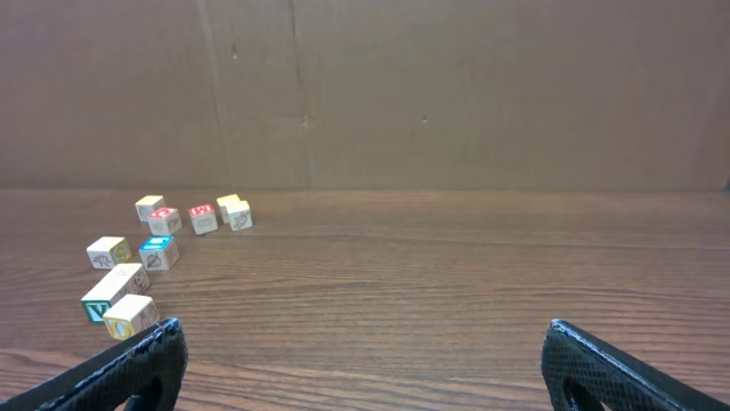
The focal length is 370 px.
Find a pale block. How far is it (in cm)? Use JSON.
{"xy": [132, 314], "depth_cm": 33.6}
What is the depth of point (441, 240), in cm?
47.8
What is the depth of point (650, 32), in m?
0.483
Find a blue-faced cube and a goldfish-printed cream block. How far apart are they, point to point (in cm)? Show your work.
Blue-faced cube: at (157, 250), depth ≈ 43.2 cm
Goldfish-printed cream block: at (110, 252), depth ≈ 44.0 cm
Offset across the image ≈ 6.3 cm
Depth offset = 44.0 - 43.2 = 0.8 cm
Straight-line distance = √(offset across the image² + depth offset²) = √(6.3² + 0.8²) = 6.4 cm
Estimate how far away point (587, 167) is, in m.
0.573
